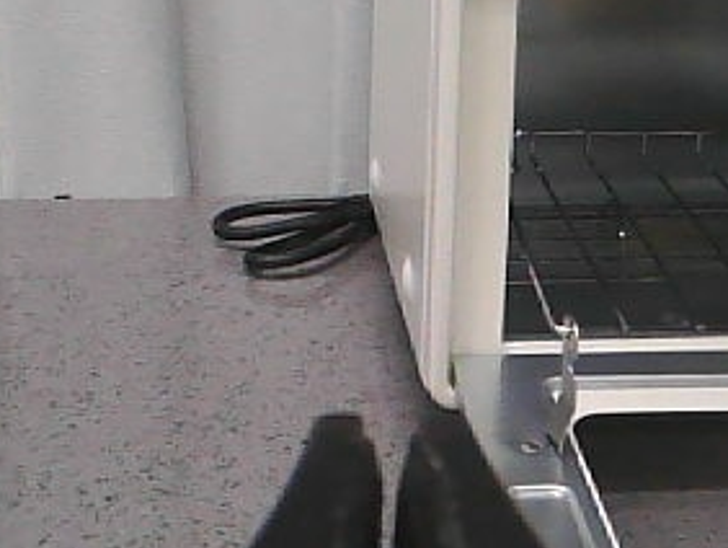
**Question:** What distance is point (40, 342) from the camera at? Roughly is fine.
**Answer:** 54 centimeters

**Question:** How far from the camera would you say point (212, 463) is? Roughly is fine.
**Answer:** 45 centimeters

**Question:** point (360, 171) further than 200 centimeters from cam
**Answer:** no

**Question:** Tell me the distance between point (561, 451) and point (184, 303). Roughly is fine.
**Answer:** 24 centimeters

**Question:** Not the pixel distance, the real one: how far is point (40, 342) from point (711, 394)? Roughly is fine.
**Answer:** 28 centimeters

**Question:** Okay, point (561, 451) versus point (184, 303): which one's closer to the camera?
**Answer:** point (561, 451)

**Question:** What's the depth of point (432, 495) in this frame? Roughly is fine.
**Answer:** 10 centimeters

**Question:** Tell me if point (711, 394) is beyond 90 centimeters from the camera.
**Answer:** no

